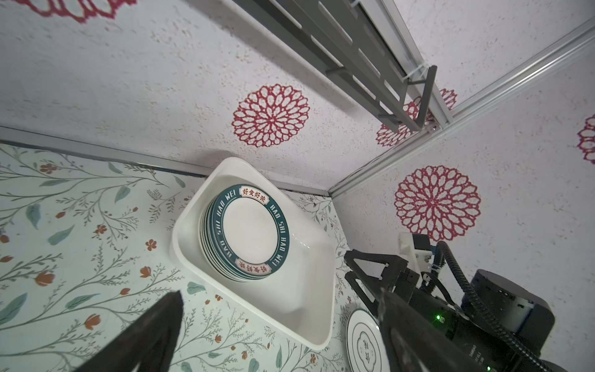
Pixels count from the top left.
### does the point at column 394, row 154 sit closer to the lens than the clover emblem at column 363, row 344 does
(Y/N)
N.

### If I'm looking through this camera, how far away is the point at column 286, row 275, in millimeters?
474mm.

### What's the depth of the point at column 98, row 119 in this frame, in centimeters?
33.3cm.

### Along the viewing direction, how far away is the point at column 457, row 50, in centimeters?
40.2cm.

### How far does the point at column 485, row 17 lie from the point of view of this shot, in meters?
0.358m.

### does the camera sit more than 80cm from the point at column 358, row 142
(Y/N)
N.

